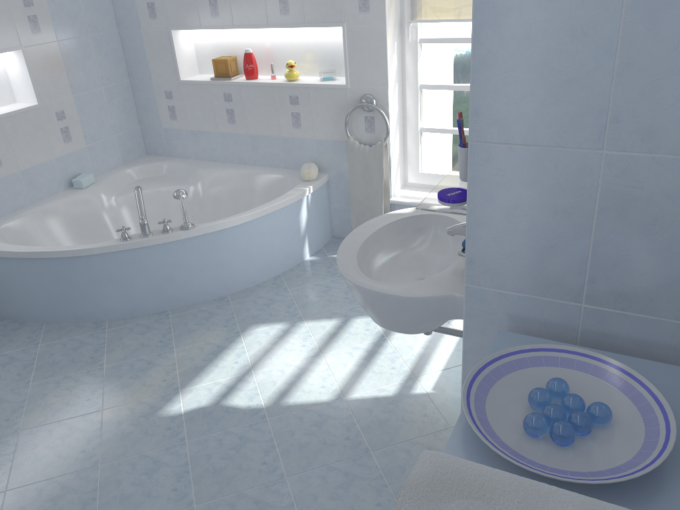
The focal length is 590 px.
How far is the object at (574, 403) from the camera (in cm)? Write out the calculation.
Edge pixels: (561, 406), (584, 400)
Real span: about 4.1 cm
Span in pixels = sqrt((584 - 561)^2 + (406 - 400)^2) = 24 px
Distance = focal length * real span / span in pixels = 590 * 4.1 / 24 = 100.8 cm
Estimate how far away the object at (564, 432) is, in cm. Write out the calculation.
Edge pixels: (549, 433), (575, 433)
Real span: about 4.3 cm
Span in pixels = 575 - 549 = 26 px
Distance = focal length * real span / span in pixels = 590 * 4.3 / 26 = 97.6 cm
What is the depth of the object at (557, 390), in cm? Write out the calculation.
Edge pixels: (551, 378), (563, 398)
Real span: about 4.2 cm
Span in pixels = sqrt((563 - 551)^2 + (398 - 378)^2) = 23 px
Distance = focal length * real span / span in pixels = 590 * 4.2 / 23 = 107.7 cm
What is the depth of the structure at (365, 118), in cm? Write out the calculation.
Edge pixels: (367, 94), (367, 145)
Real span: about 30.0 cm
Span in pixels = 145 - 94 = 51 px
Distance = focal length * real span / span in pixels = 590 * 30.0 / 51 = 347.1 cm
